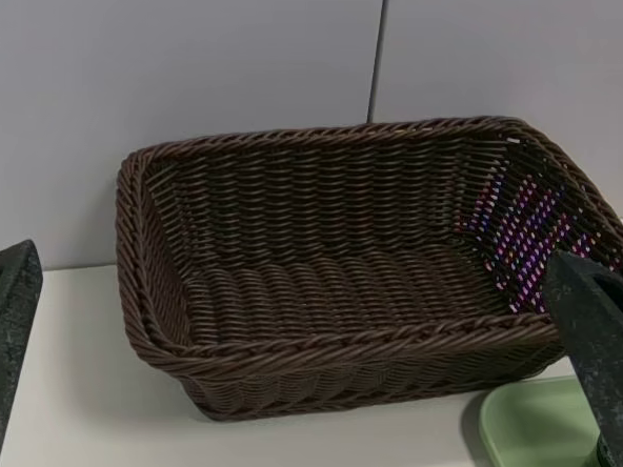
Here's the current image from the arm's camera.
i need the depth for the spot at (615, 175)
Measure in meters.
Roughly 0.574 m.
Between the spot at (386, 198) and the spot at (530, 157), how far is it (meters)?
That's roughly 0.102 m.
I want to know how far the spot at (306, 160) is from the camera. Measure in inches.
19.0 in, roughly.
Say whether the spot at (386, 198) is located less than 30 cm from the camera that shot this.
no
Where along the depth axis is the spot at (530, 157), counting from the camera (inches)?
It's roughly 19.4 in from the lens.
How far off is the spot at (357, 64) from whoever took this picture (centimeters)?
About 46.4 cm from the camera.
